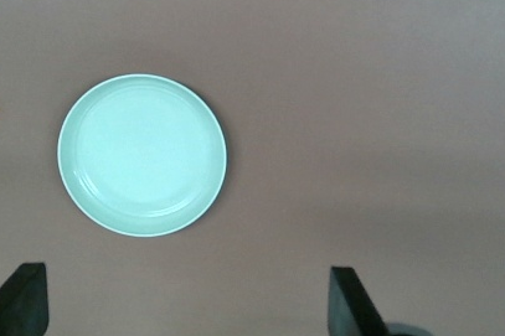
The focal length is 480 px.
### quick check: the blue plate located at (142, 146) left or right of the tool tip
left

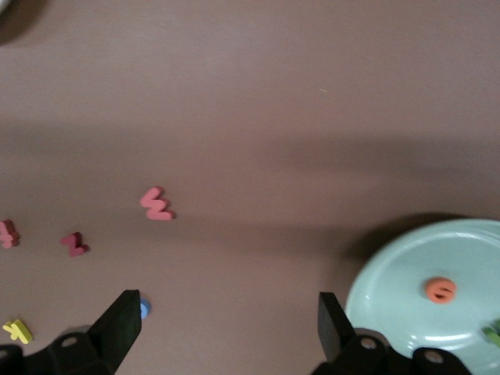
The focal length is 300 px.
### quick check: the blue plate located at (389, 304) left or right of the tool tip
right

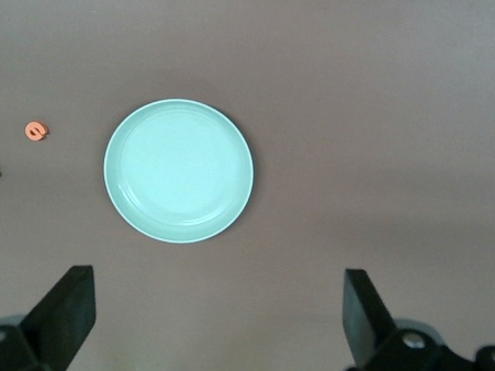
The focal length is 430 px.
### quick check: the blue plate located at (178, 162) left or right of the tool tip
left

